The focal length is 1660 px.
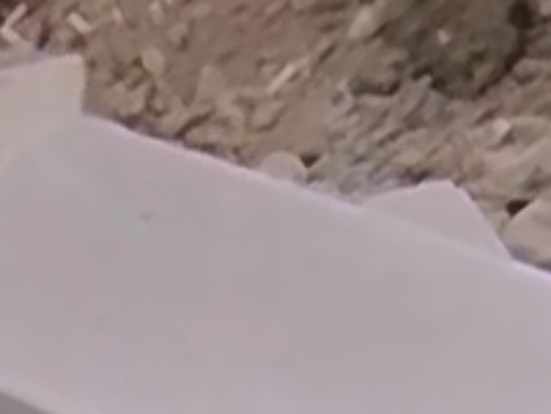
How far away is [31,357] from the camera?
77.3 centimetres

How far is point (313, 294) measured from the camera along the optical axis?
0.814 m

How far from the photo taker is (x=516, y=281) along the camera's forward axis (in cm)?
83.1

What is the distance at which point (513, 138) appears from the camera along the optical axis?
108.8 cm

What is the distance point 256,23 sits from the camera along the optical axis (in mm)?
1203

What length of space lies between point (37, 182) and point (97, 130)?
0.245ft

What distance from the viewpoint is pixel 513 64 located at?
1.134 metres

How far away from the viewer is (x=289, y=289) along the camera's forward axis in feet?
2.689

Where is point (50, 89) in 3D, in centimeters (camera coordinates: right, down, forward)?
(-13.3, -7.0, 98.1)

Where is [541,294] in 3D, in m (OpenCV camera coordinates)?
(0.131, 0.043, 0.817)

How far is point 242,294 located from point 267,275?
2.1cm

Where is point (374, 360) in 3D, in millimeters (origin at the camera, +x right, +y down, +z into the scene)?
(46, 72, 782)

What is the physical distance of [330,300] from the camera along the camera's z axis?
0.812m

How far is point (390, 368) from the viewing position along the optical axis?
0.776 m
